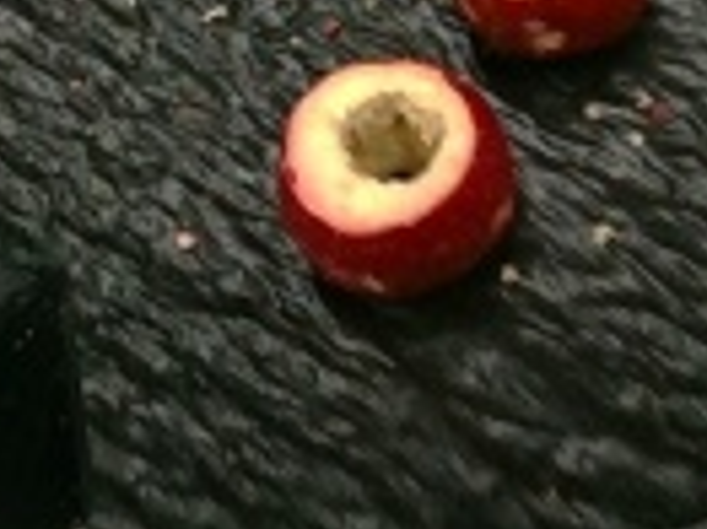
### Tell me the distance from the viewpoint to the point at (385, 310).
Approx. 15.8 cm.

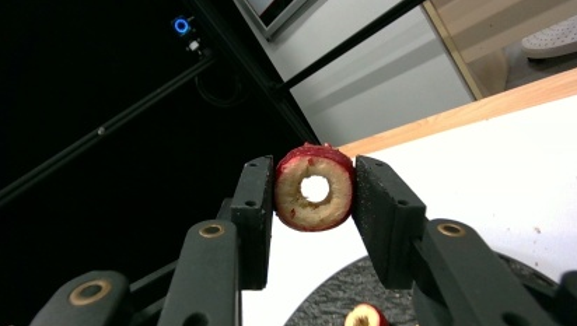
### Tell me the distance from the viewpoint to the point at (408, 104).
Approx. 149.1 cm.

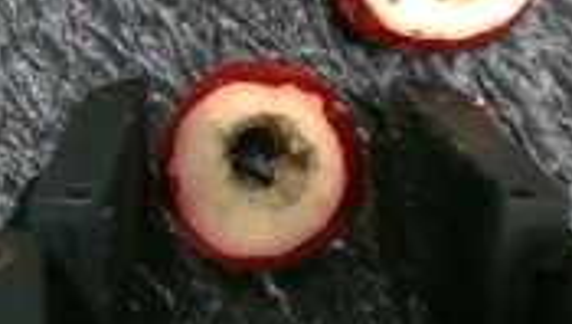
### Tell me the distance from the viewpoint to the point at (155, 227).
Approx. 12.0 cm.

